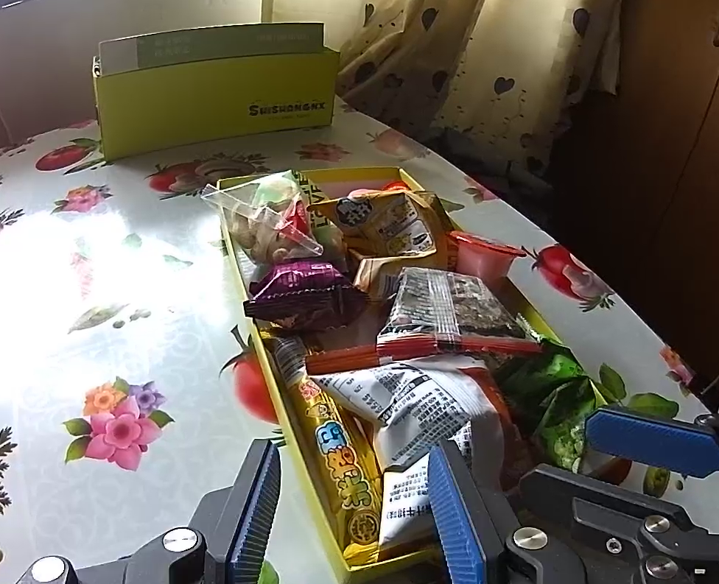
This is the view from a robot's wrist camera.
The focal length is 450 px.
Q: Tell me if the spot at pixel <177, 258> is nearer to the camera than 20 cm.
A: nope
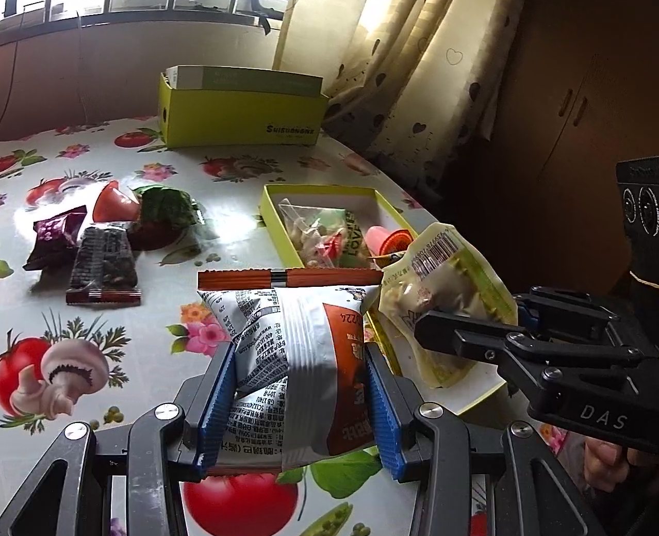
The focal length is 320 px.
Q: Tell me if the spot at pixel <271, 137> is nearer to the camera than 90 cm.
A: yep
